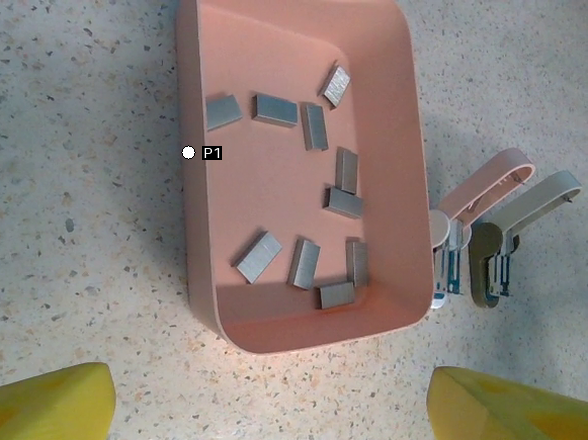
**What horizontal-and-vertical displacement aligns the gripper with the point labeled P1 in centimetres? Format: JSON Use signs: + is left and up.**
{"left_cm": 3.6, "up_cm": 2.9}

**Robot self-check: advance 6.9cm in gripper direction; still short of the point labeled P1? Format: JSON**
{"result": true}

